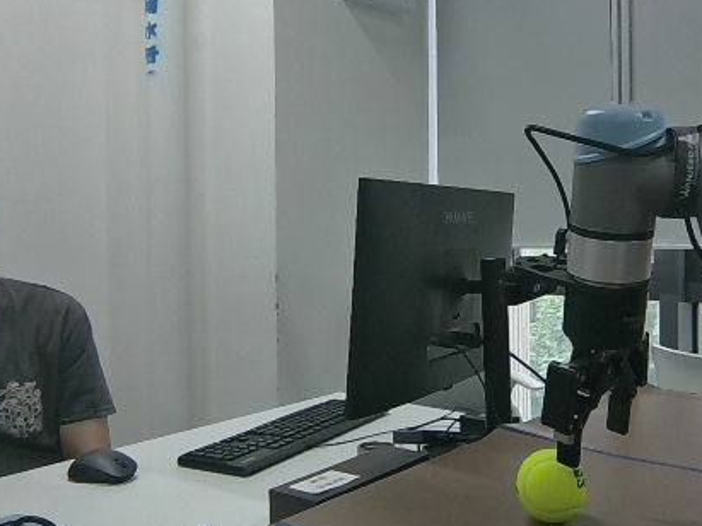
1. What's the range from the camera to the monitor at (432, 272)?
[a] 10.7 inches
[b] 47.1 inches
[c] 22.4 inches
[b] 47.1 inches
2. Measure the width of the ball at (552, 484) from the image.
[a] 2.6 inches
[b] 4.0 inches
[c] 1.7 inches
[a] 2.6 inches
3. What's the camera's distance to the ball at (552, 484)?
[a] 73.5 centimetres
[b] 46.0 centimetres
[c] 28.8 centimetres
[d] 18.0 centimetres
[a] 73.5 centimetres
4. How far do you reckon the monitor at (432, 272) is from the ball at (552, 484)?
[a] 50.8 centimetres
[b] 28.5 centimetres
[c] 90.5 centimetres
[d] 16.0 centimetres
[a] 50.8 centimetres
